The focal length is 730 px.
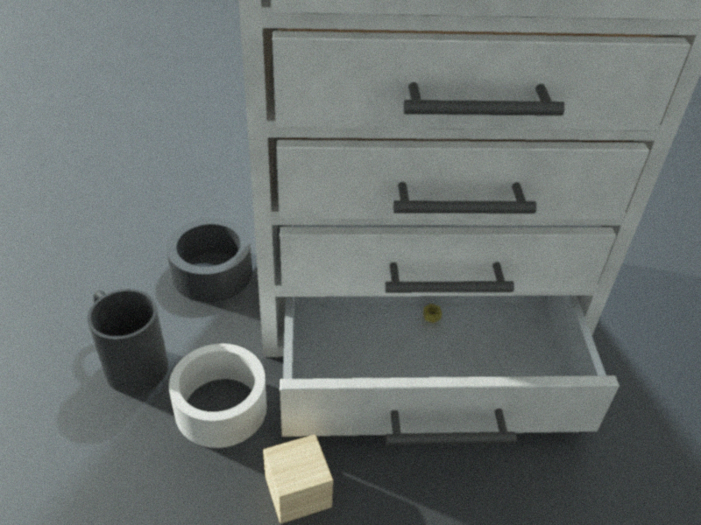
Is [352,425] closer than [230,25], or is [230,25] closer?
[352,425]

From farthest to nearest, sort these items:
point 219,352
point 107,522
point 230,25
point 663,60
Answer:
point 230,25 > point 219,352 > point 107,522 > point 663,60

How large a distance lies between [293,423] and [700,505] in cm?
40.0

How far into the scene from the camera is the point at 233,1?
145.6 centimetres

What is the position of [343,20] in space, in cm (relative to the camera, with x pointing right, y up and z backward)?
(-0.5, 18.0, -54.0)

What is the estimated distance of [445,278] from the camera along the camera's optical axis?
2.357ft

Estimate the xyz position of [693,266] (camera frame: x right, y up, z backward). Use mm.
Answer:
(446, -5, -944)

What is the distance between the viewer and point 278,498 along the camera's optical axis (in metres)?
0.642

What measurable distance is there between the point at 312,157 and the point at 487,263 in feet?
0.695

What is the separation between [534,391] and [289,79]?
0.364 m

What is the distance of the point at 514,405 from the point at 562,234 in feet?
0.558

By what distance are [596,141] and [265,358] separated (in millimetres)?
416

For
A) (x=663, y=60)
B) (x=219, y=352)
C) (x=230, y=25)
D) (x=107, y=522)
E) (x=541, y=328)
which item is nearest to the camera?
(x=663, y=60)

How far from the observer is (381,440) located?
73.8 cm

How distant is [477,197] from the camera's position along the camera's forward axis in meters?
0.648

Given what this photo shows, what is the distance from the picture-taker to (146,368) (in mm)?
749

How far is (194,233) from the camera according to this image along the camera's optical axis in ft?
2.939

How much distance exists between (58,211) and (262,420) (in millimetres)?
443

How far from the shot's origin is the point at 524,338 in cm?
81.9

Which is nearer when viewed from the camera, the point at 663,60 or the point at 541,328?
the point at 663,60

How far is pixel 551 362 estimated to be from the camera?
795 mm

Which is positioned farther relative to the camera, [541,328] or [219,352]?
[541,328]

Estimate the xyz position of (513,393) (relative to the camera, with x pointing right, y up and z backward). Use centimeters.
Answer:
(15.3, -12.3, -68.3)
